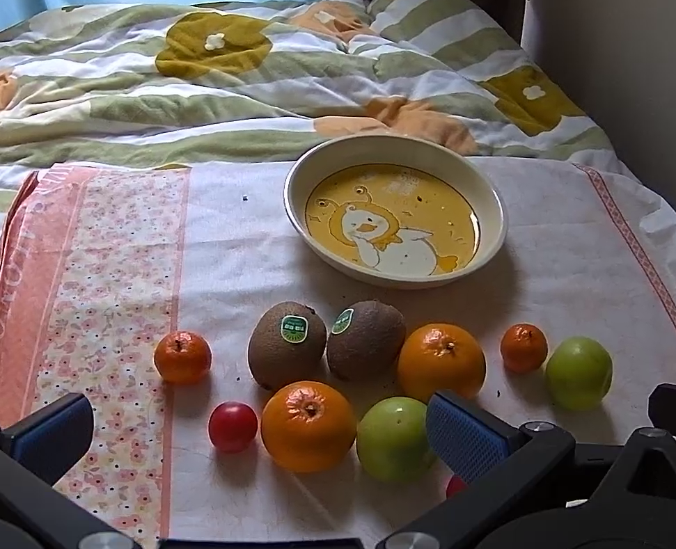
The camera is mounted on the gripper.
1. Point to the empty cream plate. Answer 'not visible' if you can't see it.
(489, 193)
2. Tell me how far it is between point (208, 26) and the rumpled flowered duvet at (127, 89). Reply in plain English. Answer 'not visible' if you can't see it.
The Euclidean distance from point (208, 26) to the rumpled flowered duvet at (127, 89) measures 24.3 cm.
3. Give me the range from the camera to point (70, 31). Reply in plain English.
Along the camera's viewing axis, point (70, 31) is 111.8 cm out.
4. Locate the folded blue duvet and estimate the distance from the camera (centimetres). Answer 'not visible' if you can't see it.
not visible
